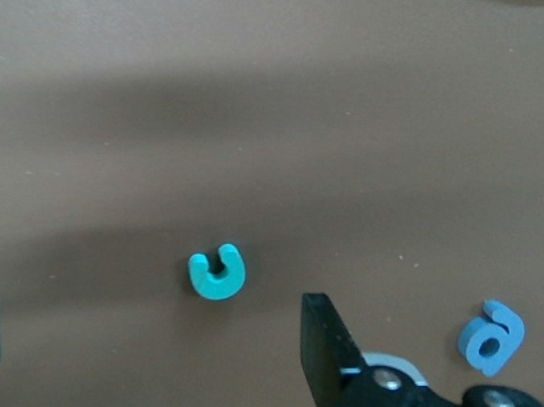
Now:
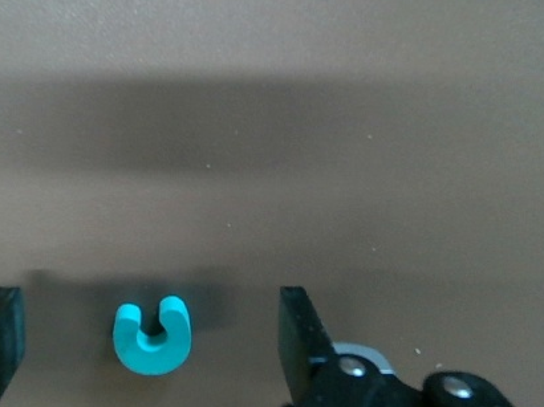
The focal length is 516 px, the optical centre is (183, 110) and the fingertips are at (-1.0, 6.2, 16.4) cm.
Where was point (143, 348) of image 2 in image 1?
[212, 281]
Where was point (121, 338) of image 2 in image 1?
[194, 276]
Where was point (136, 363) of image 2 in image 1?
[207, 292]
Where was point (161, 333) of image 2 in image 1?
[224, 269]
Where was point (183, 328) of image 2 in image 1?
[238, 263]
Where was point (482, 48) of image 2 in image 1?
[418, 41]
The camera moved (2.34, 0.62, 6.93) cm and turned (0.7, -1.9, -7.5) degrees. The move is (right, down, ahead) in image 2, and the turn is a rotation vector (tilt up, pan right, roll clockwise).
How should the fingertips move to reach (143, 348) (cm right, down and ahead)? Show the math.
In image 1: (212, 281)
Lens distortion: small
Corrected for the turn = (212, 281) rotated by (-0.7, 1.9, 7.5) degrees = (206, 292)
Parallax in x = 206 - 143 = 63 px
Pixels from centre = 206 - 183 = 23 px
Depth = (focal length * move right - pixels from centre * move ahead) / parallax = (516 * 2.34 - 23 * 6.93) / 63 = (1207.44 - 159.39) / 63 = 1048.05 / 63 = 16.6 cm
Right of the camera = (x - centre x) * depth / focal length = (143 - 183) * 16.6 / 516 = -1.3 cm
Down from the camera = (y - centre y) * depth / focal length = (348 - 110) * 16.6 / 516 = 7.7 cm
Offset = (right, down, depth) - fingertips = (-1.3, 7.7, 16.6) - (-1.0, 6.2, 16.4) = (-0.3, 1.5, 0.2) cm
Is that point where the fingertips would close? maybe
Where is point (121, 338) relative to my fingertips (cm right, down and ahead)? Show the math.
In image 1: (194, 276)
Lens distortion: small
Corrected for the turn = (194, 276) rotated by (-0.7, 1.9, 7.5) degrees = (189, 284)
Parallax in x = 189 - 121 = 68 px
Pixels from centre = 189 - 183 = 6 px
Depth = (focal length * move right - pixels from centre * move ahead) / parallax = (516 * 2.34 - 6 * 6.93) / 68 = (1207.44 - 41.58) / 68 = 1165.86 / 68 = 17.1 cm
Right of the camera = (x - centre x) * depth / focal length = (121 - 183) * 17.1 / 516 = -2.1 cm
Down from the camera = (y - centre y) * depth / focal length = (338 - 110) * 17.1 / 516 = 7.6 cm
Offset = (right, down, depth) - fingertips = (-2.1, 7.6, 17.1) - (-1.0, 6.2, 16.4) = (-1.1, 1.4, 0.7) cm
Is that point where the fingertips would close? maybe
